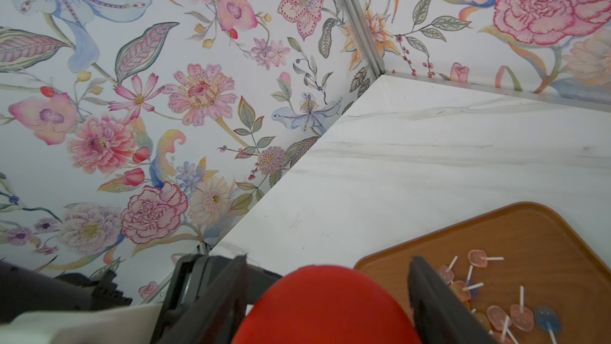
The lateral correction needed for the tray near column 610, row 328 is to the right.
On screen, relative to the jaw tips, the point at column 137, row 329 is lower.
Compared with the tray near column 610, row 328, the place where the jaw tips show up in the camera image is higher.
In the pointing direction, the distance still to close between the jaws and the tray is 7.5 centimeters.
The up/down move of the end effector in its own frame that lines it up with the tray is 17.8 centimeters down.
